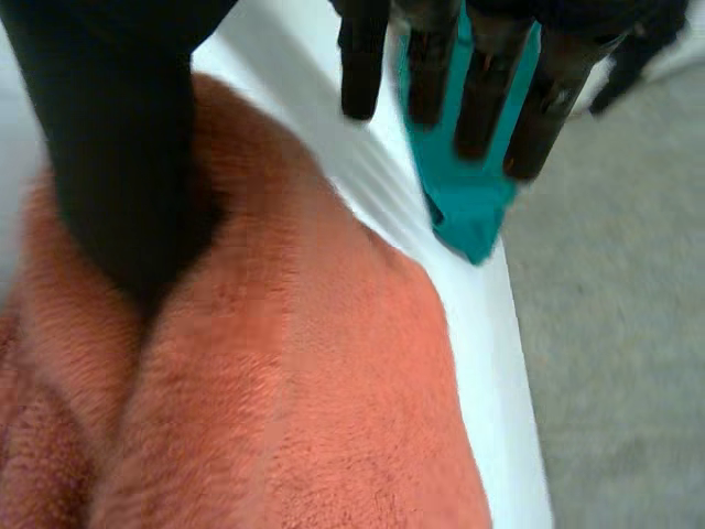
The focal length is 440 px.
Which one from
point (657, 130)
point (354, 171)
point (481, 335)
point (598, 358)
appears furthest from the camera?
point (657, 130)

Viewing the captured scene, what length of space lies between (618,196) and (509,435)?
0.452m

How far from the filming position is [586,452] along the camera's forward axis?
1.844 ft

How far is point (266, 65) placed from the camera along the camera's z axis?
265 mm

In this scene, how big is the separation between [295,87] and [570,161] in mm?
658

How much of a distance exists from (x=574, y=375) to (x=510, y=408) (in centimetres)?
16.4

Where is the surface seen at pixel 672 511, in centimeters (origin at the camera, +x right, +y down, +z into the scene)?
(36.9, 28.6, 49.1)

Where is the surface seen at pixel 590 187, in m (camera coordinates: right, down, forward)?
(0.411, -0.124, 0.731)

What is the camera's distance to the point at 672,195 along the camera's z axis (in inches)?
25.56

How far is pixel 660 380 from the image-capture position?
1.812ft

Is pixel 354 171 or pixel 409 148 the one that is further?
pixel 409 148

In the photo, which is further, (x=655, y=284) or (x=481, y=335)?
(x=655, y=284)

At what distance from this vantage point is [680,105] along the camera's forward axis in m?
0.709

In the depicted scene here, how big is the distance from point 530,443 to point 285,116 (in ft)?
1.672

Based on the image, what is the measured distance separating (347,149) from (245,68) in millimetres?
106

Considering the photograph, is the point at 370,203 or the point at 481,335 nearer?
the point at 370,203

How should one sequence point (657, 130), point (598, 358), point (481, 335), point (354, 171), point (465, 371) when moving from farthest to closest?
1. point (657, 130)
2. point (598, 358)
3. point (481, 335)
4. point (465, 371)
5. point (354, 171)

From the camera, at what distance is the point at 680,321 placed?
0.570m

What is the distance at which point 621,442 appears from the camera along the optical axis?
0.546m

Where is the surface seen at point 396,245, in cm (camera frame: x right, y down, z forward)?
(3.9, -1.3, 35.4)

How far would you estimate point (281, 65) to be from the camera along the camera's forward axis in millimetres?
280

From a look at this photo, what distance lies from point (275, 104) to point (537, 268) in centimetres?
59.1

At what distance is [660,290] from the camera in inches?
23.59
